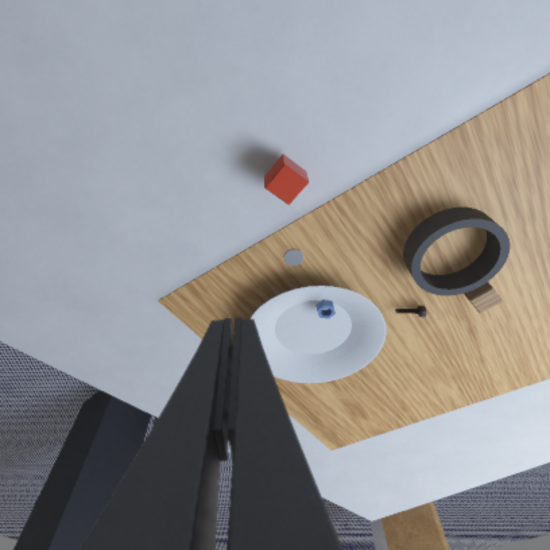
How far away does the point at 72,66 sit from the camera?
0.792 ft

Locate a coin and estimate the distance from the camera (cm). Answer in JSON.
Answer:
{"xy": [293, 256], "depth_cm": 35.7}

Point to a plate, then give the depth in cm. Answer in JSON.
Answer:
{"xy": [316, 339], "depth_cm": 43.6}

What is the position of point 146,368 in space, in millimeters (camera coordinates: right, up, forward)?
(-177, -122, 475)

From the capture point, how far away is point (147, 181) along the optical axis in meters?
0.303

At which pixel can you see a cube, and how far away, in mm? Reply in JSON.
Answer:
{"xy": [286, 179], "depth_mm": 277}

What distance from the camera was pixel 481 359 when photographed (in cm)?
47.4

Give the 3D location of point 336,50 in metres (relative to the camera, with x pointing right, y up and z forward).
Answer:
(0.046, 0.173, 0.240)

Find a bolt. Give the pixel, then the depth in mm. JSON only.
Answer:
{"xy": [418, 312], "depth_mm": 402}

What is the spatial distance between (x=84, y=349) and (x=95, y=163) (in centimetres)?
26.5

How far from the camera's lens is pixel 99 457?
162.1cm

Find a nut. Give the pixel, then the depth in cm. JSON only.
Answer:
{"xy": [325, 312], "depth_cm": 39.8}

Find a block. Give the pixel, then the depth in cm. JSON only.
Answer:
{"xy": [483, 297], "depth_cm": 36.6}

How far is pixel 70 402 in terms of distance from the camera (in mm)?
2082

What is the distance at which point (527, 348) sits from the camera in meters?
0.462

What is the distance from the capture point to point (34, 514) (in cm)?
162.7

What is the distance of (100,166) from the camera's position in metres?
0.293
